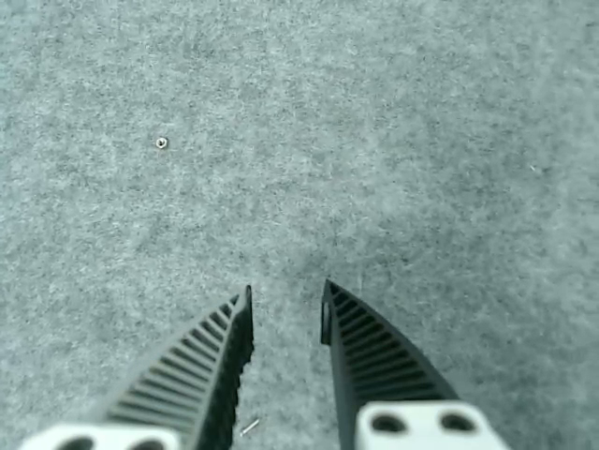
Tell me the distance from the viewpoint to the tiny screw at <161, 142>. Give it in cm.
18.1

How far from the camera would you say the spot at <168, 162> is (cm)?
17.8

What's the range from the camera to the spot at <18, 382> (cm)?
16.7

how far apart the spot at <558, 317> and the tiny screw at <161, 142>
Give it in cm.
17.4

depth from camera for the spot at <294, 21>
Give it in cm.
18.6

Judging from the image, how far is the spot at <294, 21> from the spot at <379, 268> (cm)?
11.3

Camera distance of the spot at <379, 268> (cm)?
16.9

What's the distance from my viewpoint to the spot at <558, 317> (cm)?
16.4

